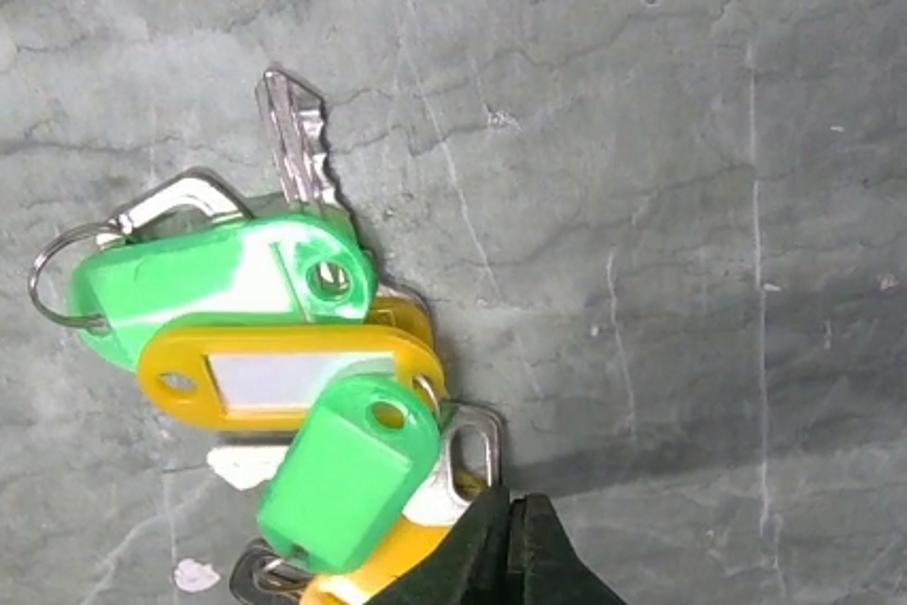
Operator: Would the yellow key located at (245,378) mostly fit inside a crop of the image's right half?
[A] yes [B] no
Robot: B
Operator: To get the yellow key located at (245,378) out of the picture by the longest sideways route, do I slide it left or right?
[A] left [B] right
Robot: B
